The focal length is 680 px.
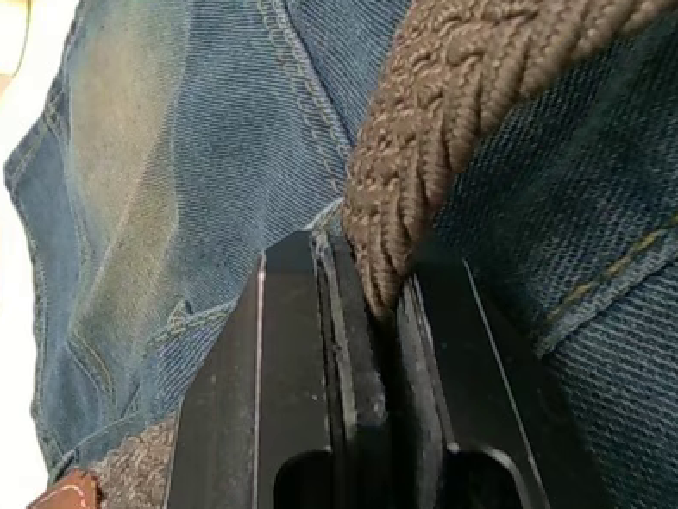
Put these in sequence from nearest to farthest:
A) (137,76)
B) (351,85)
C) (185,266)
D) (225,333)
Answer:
(225,333) < (351,85) < (185,266) < (137,76)

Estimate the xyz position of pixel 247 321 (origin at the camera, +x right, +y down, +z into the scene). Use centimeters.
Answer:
(-0.9, 0.7, 6.9)

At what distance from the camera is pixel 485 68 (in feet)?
0.22

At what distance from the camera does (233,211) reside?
0.498 feet

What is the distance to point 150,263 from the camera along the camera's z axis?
0.662 ft

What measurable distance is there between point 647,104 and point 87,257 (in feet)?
0.83

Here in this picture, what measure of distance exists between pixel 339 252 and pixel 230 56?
87 mm

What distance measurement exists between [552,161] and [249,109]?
3.15 inches

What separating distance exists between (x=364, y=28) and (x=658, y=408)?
0.246 feet

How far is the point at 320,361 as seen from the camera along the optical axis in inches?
2.54

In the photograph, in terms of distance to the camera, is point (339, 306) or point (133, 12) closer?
point (339, 306)

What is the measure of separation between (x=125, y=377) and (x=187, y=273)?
65 millimetres

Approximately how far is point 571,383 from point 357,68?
64 millimetres

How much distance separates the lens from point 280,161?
137mm

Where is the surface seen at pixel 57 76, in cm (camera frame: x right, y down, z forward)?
(-15.0, -9.4, 34.8)

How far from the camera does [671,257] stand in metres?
0.08

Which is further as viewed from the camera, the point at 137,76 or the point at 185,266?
the point at 137,76

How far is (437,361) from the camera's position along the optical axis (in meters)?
0.06

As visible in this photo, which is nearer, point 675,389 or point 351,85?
point 675,389

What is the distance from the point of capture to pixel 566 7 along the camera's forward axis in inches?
2.44

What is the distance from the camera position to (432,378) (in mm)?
63

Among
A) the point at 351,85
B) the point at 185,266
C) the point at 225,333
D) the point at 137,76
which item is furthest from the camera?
the point at 137,76

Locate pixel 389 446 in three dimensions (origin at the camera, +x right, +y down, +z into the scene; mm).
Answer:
(4, 17, 62)
